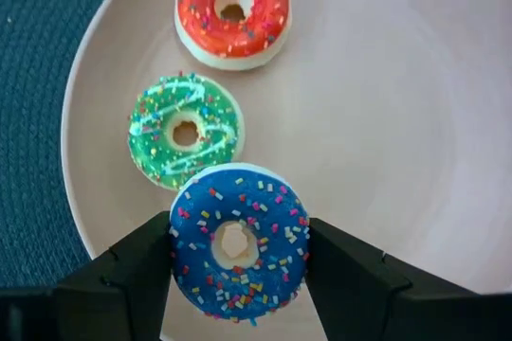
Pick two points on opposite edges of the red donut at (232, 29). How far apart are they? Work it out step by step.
Actual size ≈ 4.5 cm
Opposite edges: (178, 35), (286, 35)
Apparent size = 286 - 178 = 108 px
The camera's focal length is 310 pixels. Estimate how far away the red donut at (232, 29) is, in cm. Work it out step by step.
Distance = focal length * actual size / apparent size = 310 * 4.5 / 108 = 12.9 cm
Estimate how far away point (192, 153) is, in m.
0.121
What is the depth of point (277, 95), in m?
0.140
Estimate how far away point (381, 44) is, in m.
0.141
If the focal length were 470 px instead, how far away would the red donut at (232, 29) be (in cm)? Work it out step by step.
Distance = focal length * actual size / apparent size = 470 * 4.5 / 108 = 19.6 cm
